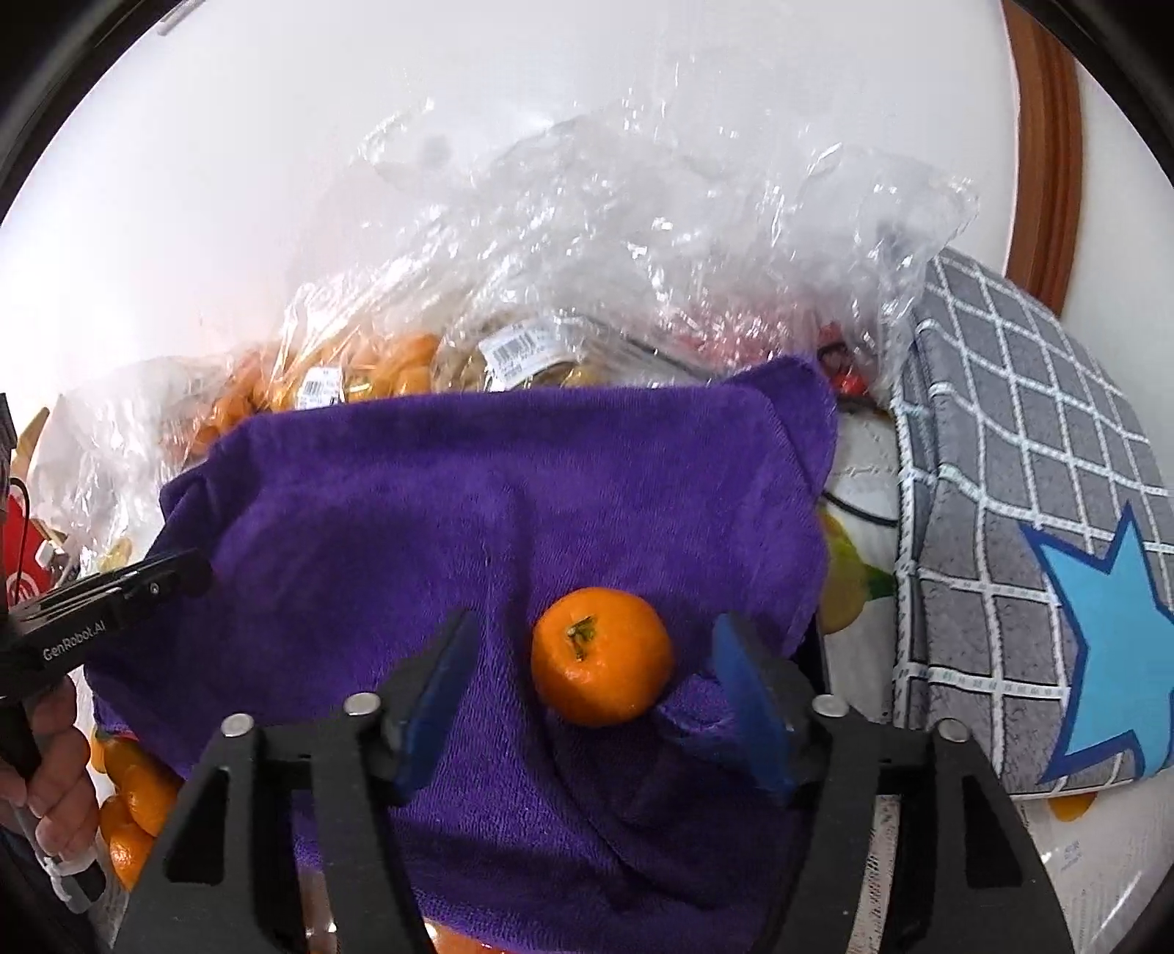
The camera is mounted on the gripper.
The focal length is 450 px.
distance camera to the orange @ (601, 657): 11.6 centimetres
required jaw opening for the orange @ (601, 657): 4.1 centimetres
